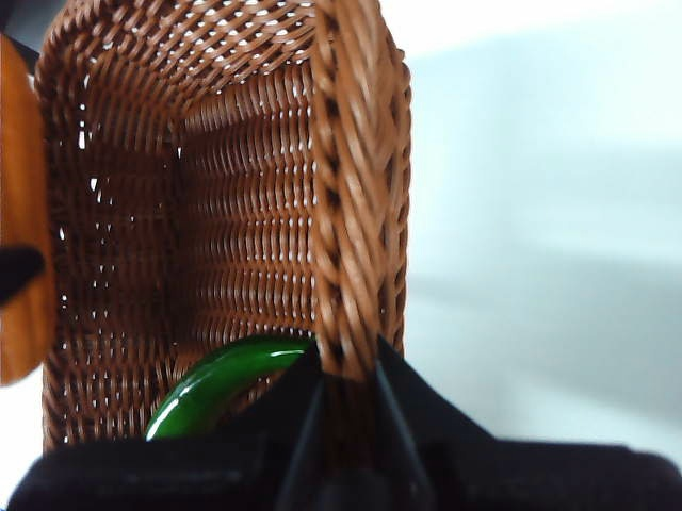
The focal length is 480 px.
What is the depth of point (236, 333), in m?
0.22
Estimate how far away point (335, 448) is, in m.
0.11
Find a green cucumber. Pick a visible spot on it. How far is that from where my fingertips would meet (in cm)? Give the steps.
Where the fingertips would meet: pixel (353, 369), depth ≈ 12.3 cm
Green cucumber: pixel (218, 384), depth ≈ 18.6 cm
Ahead = object depth - fingertip depth = 18.6 - 12.3 = 6.3 cm
Right of the fingertips ≈ -5.1 cm
Down from the fingertips ≈ 2.1 cm
Straight-line distance = √(ahead² + right² + down²) = √(6.3² + (-5.1)² + 2.1²) = 8.4 cm
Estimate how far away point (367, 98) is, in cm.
10.8
